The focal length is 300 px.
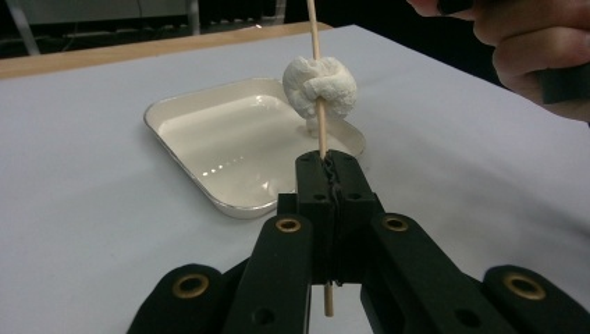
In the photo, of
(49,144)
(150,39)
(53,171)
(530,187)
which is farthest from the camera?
(150,39)

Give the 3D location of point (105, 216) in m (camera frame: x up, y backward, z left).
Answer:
(-0.031, -0.192, 0.122)

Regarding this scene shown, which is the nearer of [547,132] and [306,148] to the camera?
[306,148]

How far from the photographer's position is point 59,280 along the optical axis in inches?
6.27

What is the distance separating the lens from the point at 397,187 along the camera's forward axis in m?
0.255

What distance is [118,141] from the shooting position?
9.72 inches

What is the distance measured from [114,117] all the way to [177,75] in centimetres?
9.7

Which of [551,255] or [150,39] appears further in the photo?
[150,39]

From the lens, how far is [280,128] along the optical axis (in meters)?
0.291

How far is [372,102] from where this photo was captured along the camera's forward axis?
0.362 meters

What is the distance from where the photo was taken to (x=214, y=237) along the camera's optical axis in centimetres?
19.3

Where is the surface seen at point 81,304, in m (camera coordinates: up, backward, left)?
(-0.069, -0.152, 0.109)

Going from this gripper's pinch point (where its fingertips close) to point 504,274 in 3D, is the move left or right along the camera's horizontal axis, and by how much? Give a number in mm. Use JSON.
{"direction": "right", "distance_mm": 30}

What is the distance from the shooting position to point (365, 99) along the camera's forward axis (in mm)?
366

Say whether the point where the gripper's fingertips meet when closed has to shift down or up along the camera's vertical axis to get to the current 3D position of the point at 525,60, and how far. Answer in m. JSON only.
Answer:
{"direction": "up", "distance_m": 0.061}

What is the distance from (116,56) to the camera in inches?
15.61

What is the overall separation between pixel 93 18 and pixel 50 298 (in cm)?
168.2

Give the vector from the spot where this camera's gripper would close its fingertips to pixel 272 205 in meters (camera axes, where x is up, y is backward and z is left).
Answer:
(-0.018, -0.092, 0.025)

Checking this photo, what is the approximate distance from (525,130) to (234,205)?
1.200 ft

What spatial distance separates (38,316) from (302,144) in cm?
20.9

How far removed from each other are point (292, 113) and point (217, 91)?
0.078 metres

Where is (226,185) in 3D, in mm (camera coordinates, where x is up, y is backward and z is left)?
(-14, -226, 51)

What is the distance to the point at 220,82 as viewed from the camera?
34.6 cm

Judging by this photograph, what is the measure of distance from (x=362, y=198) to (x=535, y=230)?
0.242 metres

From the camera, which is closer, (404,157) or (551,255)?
(551,255)

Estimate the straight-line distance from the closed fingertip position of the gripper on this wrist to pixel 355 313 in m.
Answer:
0.097

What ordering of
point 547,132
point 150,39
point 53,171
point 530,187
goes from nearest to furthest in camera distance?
1. point 53,171
2. point 530,187
3. point 547,132
4. point 150,39
